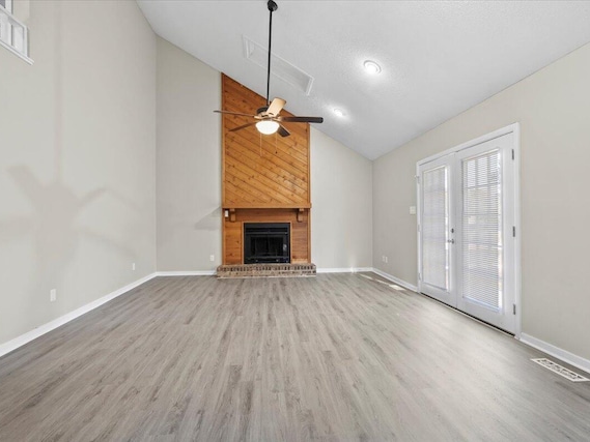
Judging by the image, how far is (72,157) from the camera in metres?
3.18

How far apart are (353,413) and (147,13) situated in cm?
690

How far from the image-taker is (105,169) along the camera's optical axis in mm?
3876

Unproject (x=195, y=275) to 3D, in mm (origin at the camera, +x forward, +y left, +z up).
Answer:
(5822, 2115, -1165)

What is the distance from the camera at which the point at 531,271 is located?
264 cm

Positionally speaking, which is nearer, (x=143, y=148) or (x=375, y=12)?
(x=375, y=12)

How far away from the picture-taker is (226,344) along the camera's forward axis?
2.54 meters

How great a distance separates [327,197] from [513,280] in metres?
3.98

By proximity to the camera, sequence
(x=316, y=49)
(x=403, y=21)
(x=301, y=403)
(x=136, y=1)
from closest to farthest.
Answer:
(x=301, y=403), (x=403, y=21), (x=316, y=49), (x=136, y=1)

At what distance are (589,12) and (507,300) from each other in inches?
95.1

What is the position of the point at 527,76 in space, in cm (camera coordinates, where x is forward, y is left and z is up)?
(266, -214, 134)

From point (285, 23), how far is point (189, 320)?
4079mm

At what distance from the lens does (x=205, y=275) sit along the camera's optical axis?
19.2 ft

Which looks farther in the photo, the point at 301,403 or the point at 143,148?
the point at 143,148

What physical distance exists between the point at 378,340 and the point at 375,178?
4299mm

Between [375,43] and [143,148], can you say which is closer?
[375,43]

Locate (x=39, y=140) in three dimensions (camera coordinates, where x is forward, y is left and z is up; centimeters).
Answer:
(269, 255, 81)

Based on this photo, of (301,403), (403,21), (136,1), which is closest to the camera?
(301,403)

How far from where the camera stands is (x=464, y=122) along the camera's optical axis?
3.52m

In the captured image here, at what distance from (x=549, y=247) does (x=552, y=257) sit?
81 mm

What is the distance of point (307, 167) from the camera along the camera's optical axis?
629 centimetres

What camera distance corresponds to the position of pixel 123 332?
278 centimetres

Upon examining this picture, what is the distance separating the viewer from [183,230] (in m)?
5.88
